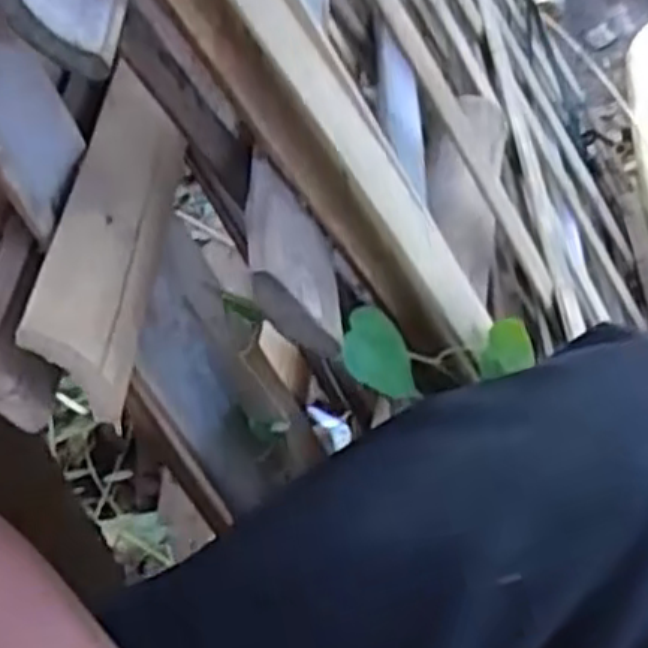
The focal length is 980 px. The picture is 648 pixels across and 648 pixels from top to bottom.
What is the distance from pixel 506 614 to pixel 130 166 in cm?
21.1

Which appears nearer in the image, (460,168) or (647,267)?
(460,168)

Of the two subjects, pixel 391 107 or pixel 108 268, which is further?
pixel 391 107

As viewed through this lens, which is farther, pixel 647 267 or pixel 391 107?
pixel 647 267

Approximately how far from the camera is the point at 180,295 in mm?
423

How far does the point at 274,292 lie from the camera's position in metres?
0.334

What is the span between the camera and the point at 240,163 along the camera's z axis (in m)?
0.389

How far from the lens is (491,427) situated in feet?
1.138

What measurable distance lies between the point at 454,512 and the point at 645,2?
155.2 centimetres

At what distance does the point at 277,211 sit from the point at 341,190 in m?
0.044

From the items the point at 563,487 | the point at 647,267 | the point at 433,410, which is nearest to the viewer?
the point at 563,487

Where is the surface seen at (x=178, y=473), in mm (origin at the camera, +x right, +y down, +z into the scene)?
(-63, 64, 427)

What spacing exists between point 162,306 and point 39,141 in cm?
8.9

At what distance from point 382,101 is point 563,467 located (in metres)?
0.331

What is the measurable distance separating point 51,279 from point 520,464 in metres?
0.166

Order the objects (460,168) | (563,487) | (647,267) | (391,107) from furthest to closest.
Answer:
(647,267), (460,168), (391,107), (563,487)

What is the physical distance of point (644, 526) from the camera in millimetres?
312

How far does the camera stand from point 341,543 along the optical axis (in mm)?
341

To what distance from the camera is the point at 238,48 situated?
13.54 inches

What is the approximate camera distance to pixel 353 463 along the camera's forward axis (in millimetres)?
376

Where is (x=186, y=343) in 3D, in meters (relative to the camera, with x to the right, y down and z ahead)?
(-0.061, 0.008, 0.431)

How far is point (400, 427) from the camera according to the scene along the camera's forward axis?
0.377m

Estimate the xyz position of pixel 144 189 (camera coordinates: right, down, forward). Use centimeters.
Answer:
(-7.0, -5.3, 37.8)
